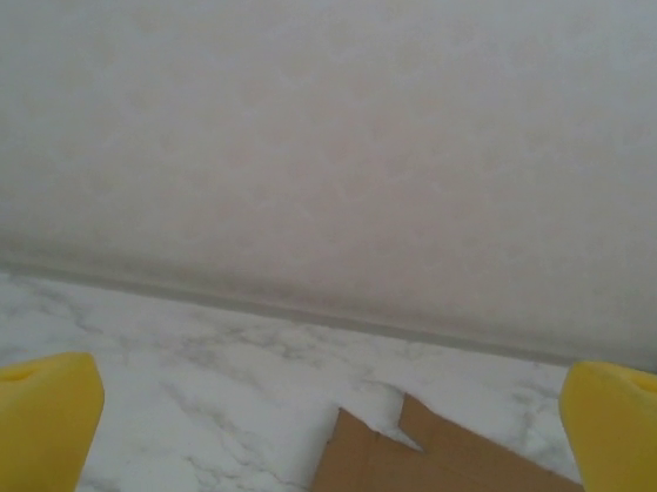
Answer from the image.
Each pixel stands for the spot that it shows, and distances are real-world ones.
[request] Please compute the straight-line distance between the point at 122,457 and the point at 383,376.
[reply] Roughly 29.2 centimeters
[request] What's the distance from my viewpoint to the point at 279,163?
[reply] Roughly 46.6 centimeters
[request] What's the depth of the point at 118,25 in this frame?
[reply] Roughly 37.3 centimeters
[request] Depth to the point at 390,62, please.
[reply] Roughly 40.4 centimeters
